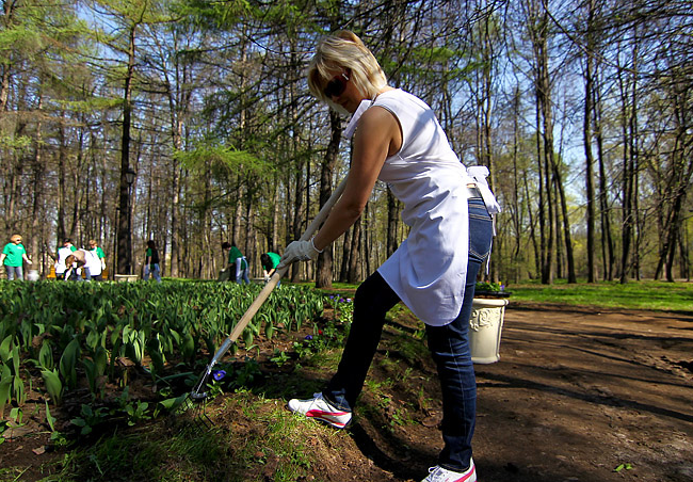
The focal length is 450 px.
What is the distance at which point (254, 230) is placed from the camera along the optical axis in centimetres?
2438

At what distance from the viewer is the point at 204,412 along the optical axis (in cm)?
189

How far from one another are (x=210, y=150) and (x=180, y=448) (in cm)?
1020

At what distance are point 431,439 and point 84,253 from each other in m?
11.3

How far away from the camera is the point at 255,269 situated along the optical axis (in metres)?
28.6

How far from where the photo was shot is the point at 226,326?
10.0 feet

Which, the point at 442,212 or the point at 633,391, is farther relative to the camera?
the point at 633,391

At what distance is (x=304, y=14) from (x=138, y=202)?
107 ft

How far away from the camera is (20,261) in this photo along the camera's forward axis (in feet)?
37.1

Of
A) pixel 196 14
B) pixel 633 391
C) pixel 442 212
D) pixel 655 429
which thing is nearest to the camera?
pixel 442 212

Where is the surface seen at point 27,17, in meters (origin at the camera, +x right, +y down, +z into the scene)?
(-9.63, -6.73, 13.36)

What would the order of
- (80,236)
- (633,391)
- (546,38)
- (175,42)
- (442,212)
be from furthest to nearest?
(80,236) > (175,42) > (546,38) > (633,391) > (442,212)

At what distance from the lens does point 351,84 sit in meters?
1.87

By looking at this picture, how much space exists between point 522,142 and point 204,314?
81.8 feet

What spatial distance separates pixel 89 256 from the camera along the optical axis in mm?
11116

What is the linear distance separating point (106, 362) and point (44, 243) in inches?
1310

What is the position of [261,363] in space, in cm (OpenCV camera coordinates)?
(-53, 76, 281)

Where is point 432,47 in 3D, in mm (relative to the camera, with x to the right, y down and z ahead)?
(720, -1631, 3796)

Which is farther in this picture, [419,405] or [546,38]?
[546,38]

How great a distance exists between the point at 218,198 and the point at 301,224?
8.81 metres

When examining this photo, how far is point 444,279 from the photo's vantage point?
1.71m

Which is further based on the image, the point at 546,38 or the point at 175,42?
the point at 175,42

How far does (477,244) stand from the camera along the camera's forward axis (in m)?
1.84
